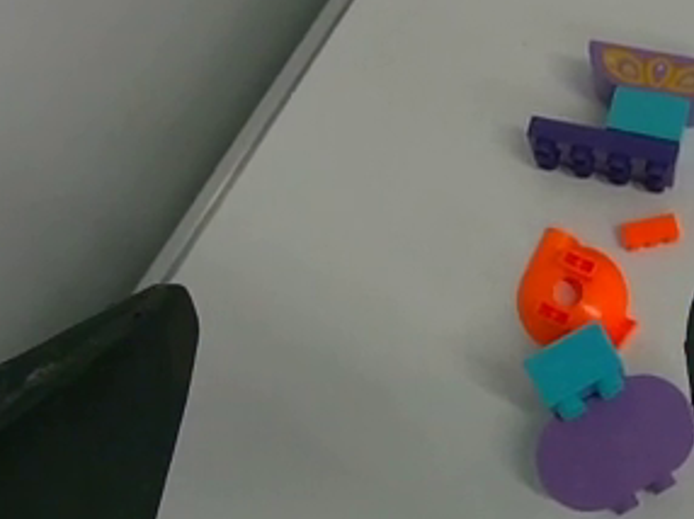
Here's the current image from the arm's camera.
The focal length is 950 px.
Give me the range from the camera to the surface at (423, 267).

42 cm

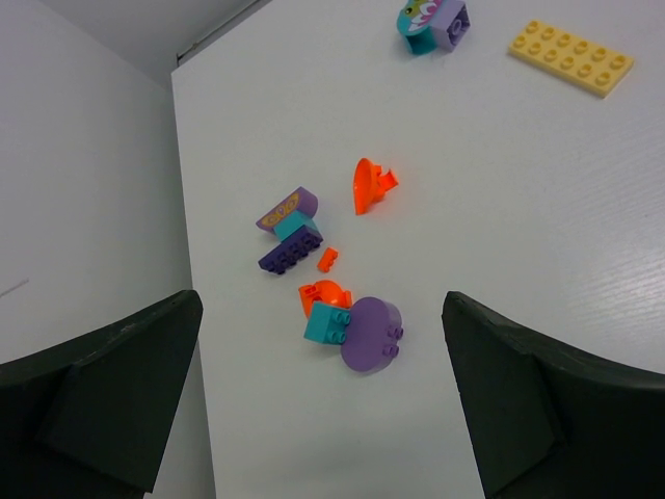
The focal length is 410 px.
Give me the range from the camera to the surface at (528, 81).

36 cm

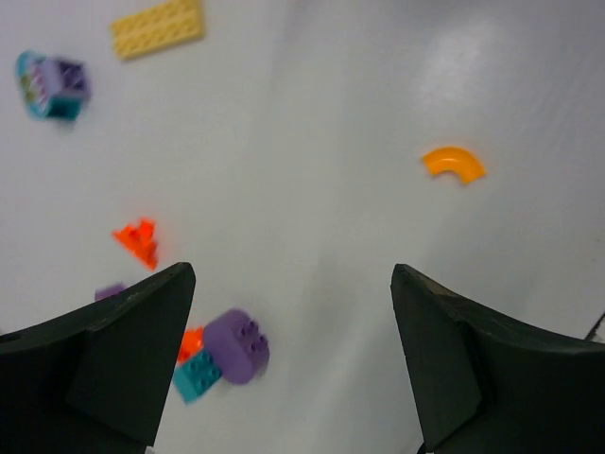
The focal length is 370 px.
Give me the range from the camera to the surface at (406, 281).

13 cm

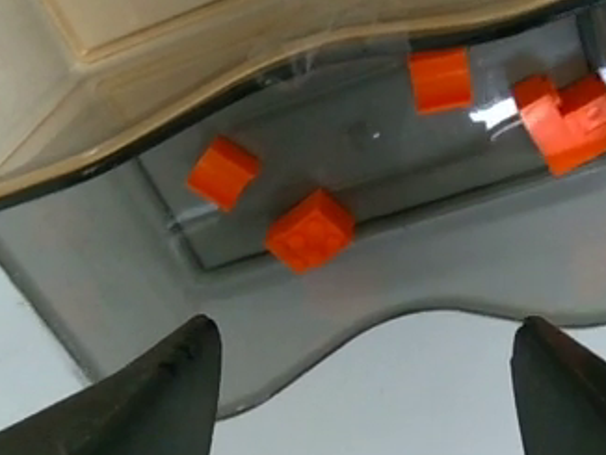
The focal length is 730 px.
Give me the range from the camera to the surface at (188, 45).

21 cm

